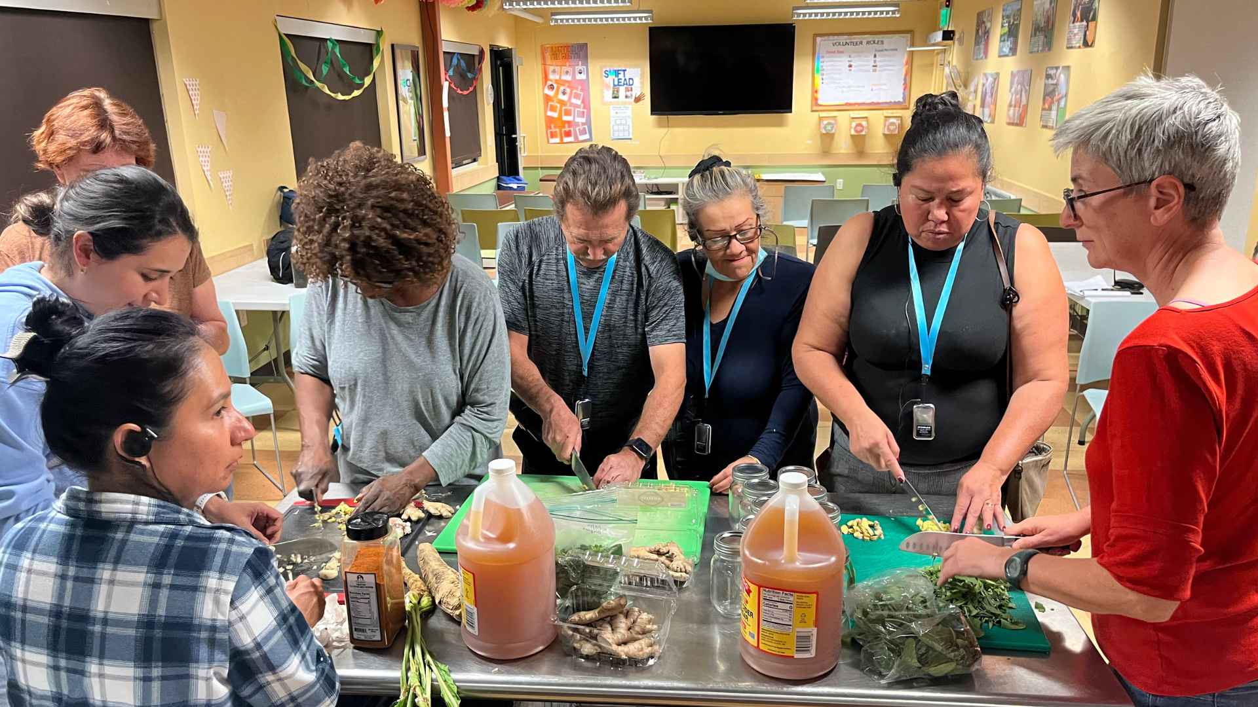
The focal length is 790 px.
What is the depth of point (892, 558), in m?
1.414
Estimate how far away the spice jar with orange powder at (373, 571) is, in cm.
117.8
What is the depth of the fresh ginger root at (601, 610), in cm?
120.1
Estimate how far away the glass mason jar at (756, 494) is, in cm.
143.9
